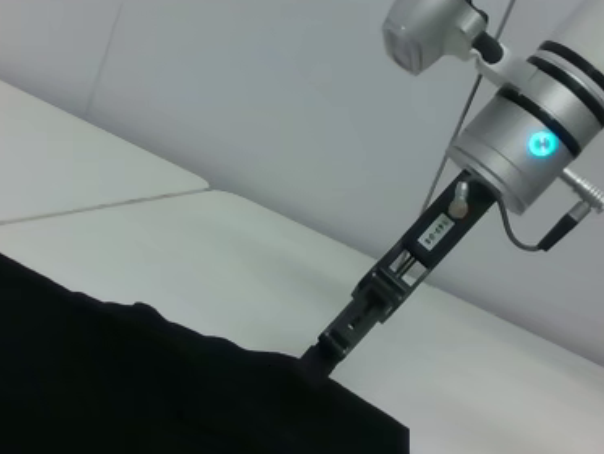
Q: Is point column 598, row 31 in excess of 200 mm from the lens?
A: yep
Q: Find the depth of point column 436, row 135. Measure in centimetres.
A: 85.8 cm
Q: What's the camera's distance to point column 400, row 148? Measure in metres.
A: 0.870 m
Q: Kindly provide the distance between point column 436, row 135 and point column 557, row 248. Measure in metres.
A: 0.137 m
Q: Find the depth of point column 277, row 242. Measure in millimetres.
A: 824 mm
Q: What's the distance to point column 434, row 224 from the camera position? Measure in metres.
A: 0.514 m
